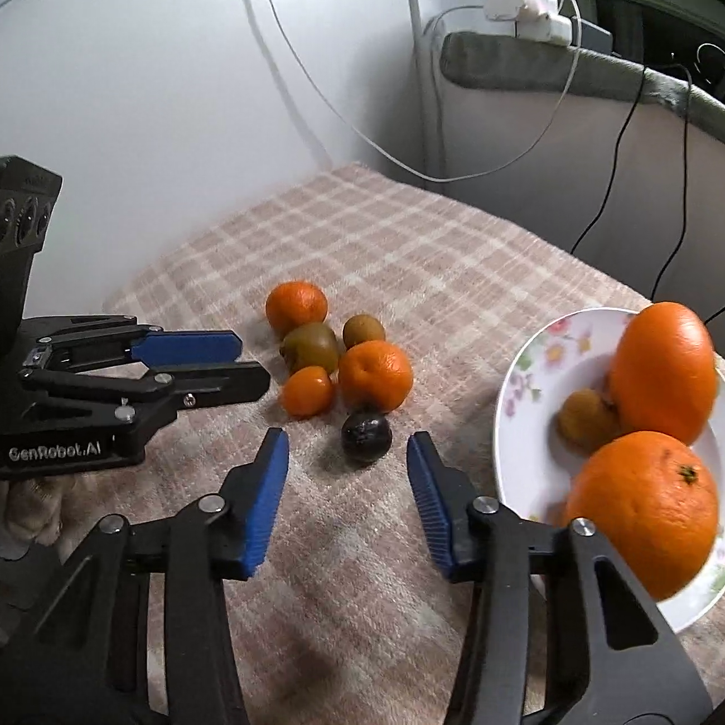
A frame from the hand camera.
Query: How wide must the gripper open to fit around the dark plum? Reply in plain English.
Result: Edge to edge, the dark plum spans 2.4 centimeters.
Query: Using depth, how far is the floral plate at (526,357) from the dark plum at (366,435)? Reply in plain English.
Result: In the real scene, the floral plate and the dark plum are separated by 8.6 centimeters, point to point.
